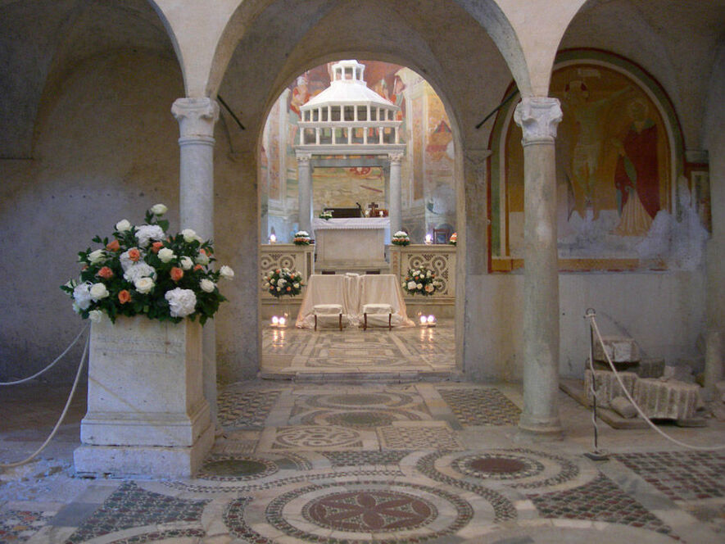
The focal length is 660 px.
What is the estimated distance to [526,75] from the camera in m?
6.37

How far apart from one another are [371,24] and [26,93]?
4773 millimetres

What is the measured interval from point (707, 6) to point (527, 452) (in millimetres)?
6204

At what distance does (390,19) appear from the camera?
29.7 ft

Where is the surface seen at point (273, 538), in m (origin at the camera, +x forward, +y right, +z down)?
(4.00, -0.54, 1.61)

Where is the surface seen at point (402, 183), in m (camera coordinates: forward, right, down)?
(27.06, 1.64, -3.63)

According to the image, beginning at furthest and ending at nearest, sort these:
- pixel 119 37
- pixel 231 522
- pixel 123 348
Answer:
1. pixel 119 37
2. pixel 123 348
3. pixel 231 522

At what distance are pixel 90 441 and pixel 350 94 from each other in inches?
871

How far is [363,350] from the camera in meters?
12.0

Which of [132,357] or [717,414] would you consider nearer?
[132,357]

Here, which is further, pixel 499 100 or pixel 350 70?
pixel 350 70

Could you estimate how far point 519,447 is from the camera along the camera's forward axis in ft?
19.8

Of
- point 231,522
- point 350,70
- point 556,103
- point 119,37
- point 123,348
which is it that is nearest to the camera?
point 231,522

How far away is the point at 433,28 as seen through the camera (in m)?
8.84

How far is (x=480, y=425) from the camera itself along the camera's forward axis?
690 centimetres

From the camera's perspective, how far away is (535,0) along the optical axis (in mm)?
6293

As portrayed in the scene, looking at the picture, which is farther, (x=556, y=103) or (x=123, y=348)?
(x=556, y=103)

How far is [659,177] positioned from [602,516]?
21.3 ft

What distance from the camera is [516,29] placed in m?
6.29

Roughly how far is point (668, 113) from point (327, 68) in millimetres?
21632

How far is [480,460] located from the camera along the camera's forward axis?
5.66 meters

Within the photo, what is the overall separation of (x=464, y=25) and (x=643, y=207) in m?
3.61

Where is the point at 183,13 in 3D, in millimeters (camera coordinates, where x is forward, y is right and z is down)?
(6098, -1652, -2380)
